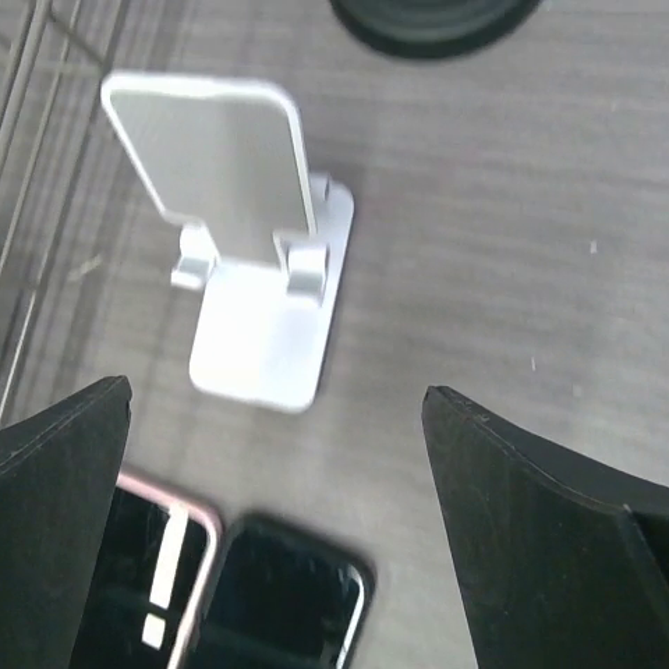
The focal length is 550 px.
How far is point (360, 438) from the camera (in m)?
0.256
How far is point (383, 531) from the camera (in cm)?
25.0
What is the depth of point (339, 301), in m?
0.264
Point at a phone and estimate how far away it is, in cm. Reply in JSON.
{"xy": [289, 595], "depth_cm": 25.0}
